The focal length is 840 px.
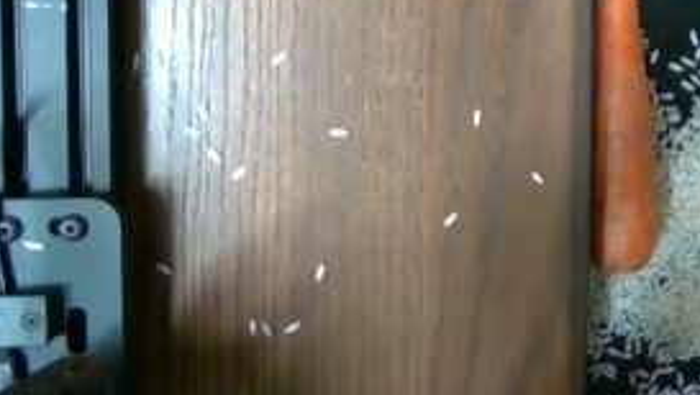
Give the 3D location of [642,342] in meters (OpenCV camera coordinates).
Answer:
(0.120, 0.060, 0.334)

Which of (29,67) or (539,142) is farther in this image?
(539,142)

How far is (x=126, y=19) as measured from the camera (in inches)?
12.20

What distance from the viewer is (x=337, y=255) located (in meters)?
0.329

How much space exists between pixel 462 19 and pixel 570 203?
0.280 feet

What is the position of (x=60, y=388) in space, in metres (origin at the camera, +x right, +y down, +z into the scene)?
(-0.028, 0.019, 0.094)

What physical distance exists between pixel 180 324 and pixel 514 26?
167mm

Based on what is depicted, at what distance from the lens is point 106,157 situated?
0.299 m

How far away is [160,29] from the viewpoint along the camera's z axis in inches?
12.25

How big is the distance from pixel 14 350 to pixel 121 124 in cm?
8.0

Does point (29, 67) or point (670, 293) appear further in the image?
point (670, 293)

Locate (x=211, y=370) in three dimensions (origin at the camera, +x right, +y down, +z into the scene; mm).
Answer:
(-49, 64, 336)

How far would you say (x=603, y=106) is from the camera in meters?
0.295

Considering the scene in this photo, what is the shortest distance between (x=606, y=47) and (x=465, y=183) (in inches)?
2.99

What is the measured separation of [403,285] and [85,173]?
0.120 m

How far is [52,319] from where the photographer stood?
0.298m

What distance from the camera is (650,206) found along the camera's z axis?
300mm

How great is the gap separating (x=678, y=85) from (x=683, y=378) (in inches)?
4.83

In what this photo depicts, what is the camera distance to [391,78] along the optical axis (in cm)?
31.6

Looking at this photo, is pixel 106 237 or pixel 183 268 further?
pixel 183 268

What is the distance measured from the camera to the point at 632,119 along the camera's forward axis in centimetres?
29.4
